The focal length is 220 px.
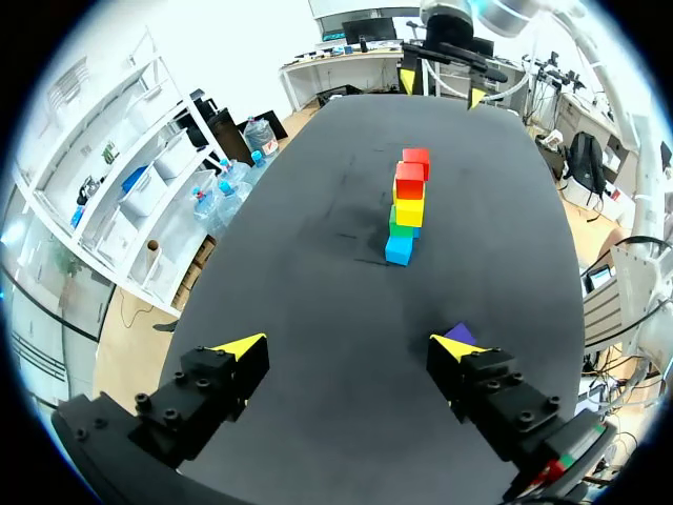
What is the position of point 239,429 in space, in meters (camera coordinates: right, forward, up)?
(-0.151, 0.213, -0.243)

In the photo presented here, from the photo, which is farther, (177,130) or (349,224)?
(177,130)

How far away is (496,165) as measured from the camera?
0.362 m

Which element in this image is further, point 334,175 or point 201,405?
point 334,175

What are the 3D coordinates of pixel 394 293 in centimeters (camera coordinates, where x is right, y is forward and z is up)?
(6.3, 28.0, -4.6)

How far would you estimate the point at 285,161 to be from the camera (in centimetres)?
49.5

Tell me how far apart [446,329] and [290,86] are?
3.143 m

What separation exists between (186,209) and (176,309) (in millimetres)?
793

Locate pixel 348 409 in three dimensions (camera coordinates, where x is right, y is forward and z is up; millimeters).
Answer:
(2, 216, -179)

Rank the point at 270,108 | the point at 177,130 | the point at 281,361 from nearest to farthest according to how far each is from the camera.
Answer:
the point at 281,361 < the point at 177,130 < the point at 270,108

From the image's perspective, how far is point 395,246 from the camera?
278 millimetres

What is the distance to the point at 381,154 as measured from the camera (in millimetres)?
434

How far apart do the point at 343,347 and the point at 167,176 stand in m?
1.597

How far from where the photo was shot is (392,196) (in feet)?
1.197

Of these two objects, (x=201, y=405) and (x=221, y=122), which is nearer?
(x=201, y=405)

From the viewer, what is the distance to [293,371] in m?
0.251

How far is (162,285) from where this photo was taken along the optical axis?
3.606 feet

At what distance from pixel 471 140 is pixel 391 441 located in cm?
59.9

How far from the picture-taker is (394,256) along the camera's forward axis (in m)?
0.284

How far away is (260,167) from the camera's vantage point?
120.6 cm

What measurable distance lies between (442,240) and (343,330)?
0.189m

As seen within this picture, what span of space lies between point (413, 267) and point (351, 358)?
5.67 inches

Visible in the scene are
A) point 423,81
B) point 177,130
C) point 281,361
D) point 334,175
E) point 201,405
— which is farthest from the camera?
point 423,81
